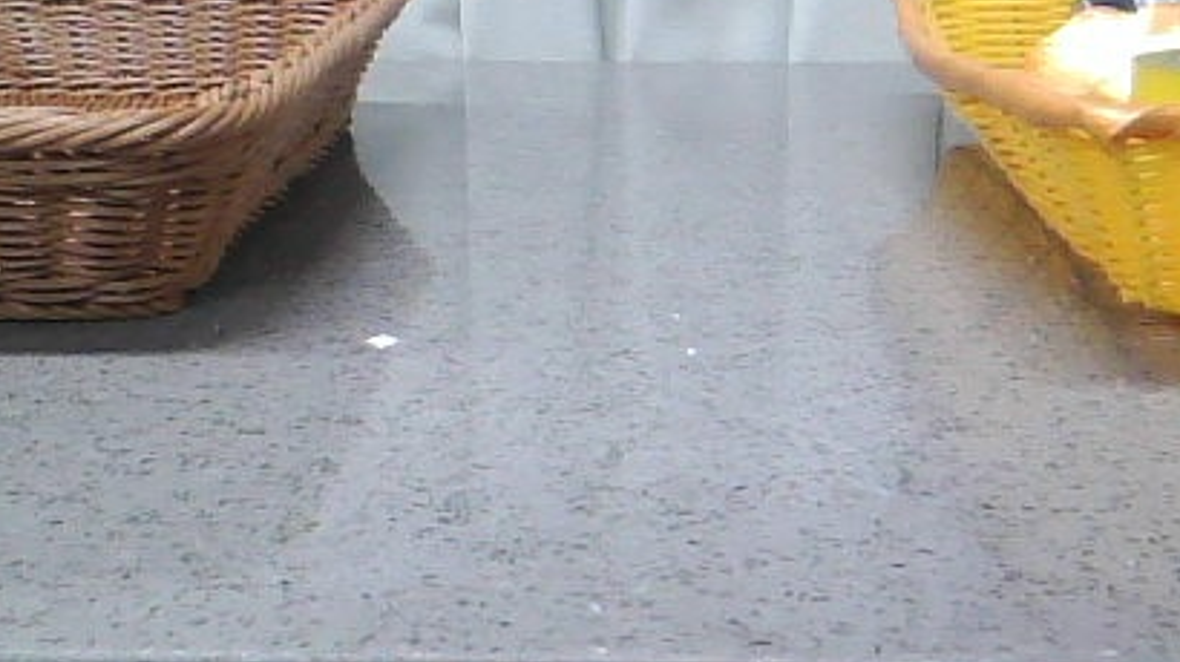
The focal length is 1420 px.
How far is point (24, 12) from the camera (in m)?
0.661
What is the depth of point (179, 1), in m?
0.660
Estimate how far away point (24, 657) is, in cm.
25.3
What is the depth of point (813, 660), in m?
0.250
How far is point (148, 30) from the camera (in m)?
0.662
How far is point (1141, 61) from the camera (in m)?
0.576
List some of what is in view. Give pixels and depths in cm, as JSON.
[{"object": "white orange plush toy", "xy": [1092, 50], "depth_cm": 58.2}]
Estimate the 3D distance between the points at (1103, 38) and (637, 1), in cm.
32.3
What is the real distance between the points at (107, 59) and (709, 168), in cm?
35.6
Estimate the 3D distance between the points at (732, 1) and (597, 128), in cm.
11.0
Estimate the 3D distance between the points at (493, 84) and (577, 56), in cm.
5.2
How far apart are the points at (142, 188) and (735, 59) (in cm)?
53.9
